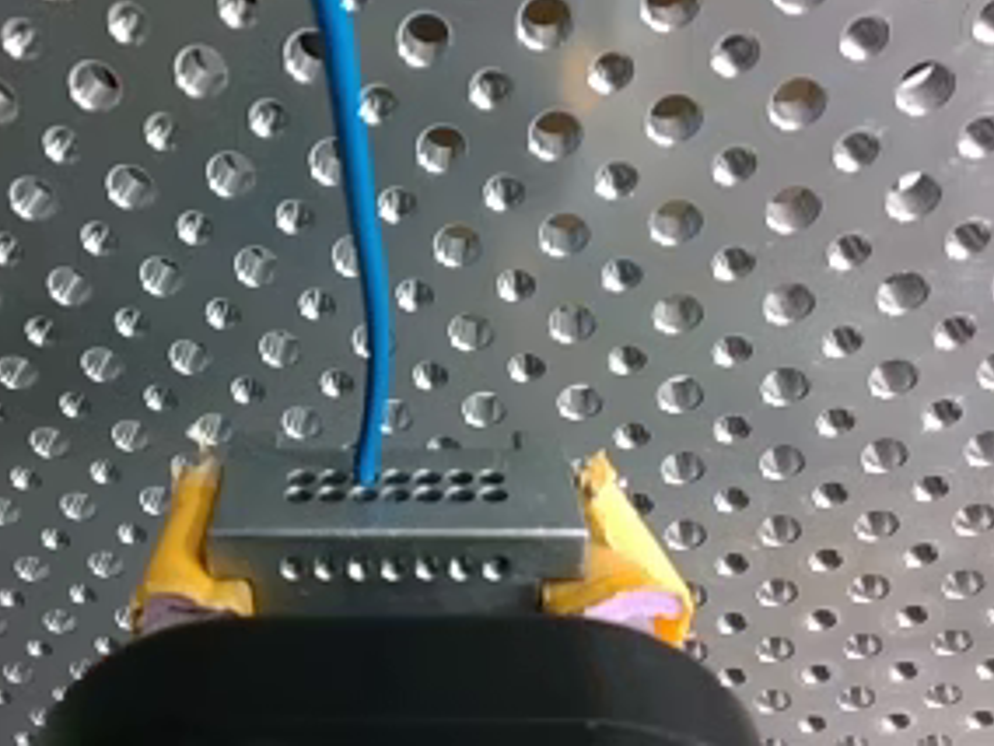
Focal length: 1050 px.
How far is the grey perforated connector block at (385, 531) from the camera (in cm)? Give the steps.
Real size ≈ 4.0 cm
Edges: (211, 529), (586, 534)
Apparent size = √((586 − 211)² + (534 − 529)²) = 375 px
Distance = focal length × real size ÷ apparent size = 1050 × 4.0 ÷ 375 = 11.2 cm
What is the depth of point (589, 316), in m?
0.209
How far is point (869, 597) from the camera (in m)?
0.245
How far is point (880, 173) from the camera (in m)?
0.184
